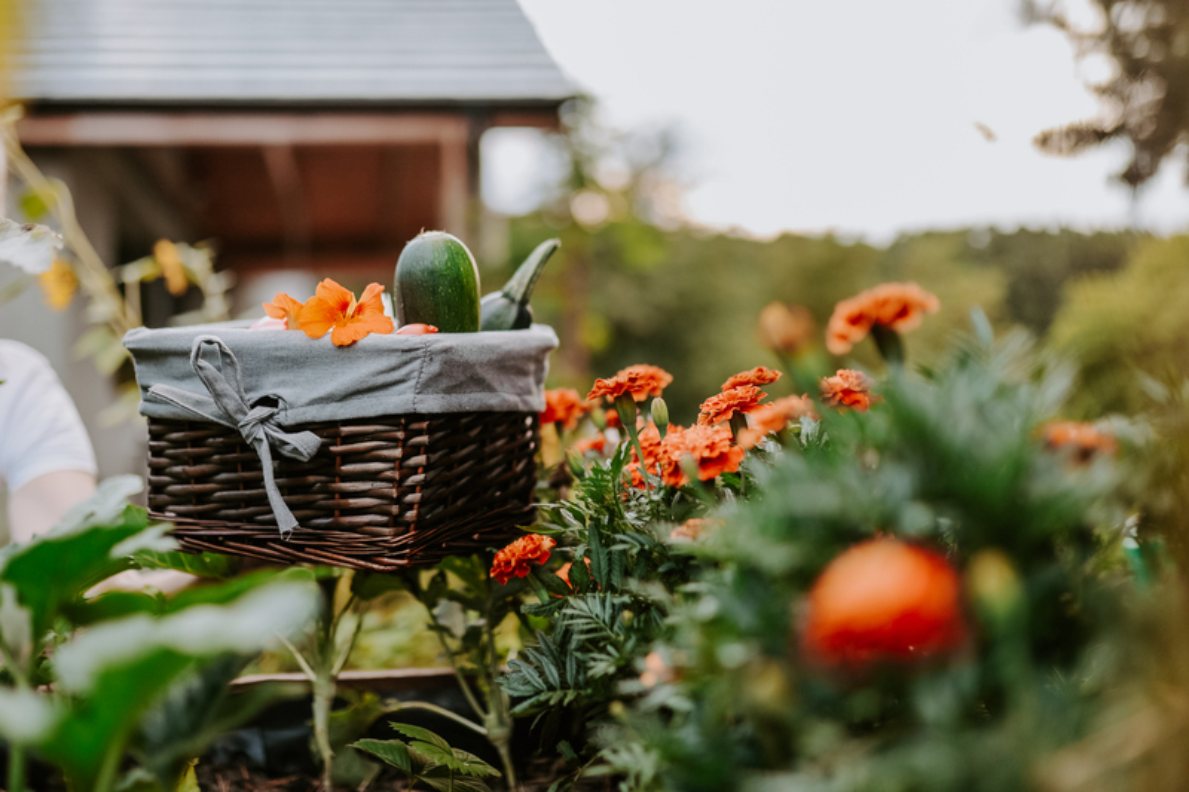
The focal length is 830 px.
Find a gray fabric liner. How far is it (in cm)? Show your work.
Location: (355, 370)
Opposite edges: (135, 364), (543, 373)
Apparent size = √((543 - 135)² + (373 - 364)²) = 408 px
Actual size ≈ 31.4 cm
Distance = focal length · actual size / apparent size = 830 · 31.4 / 408 = 63.9 cm
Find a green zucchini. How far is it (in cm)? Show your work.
Location: (437, 284)
Opposite edges: (422, 232), (452, 332)
Apparent size = √((452 - 422)² + (332 - 232)²) = 104 px
Actual size ≈ 8.8 cm
Distance = focal length · actual size / apparent size = 830 · 8.8 / 104 = 70.2 cm
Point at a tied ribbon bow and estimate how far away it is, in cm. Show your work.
Location: (241, 418)
Opposite edges: (190, 349), (296, 525)
Apparent size = √((296 - 190)² + (525 - 349)²) = 205 px
Actual size ≈ 15.6 cm
Distance = focal length · actual size / apparent size = 830 · 15.6 / 205 = 63.2 cm
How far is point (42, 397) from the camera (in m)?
0.918
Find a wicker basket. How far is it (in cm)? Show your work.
Location: (342, 477)
Opposite edges: (149, 456), (532, 492)
Apparent size = √((532 - 149)² + (492 - 456)²) = 385 px
Actual size ≈ 30.9 cm
Distance = focal length · actual size / apparent size = 830 · 30.9 / 385 = 66.6 cm
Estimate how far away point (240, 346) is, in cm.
64.6
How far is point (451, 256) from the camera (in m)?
0.708
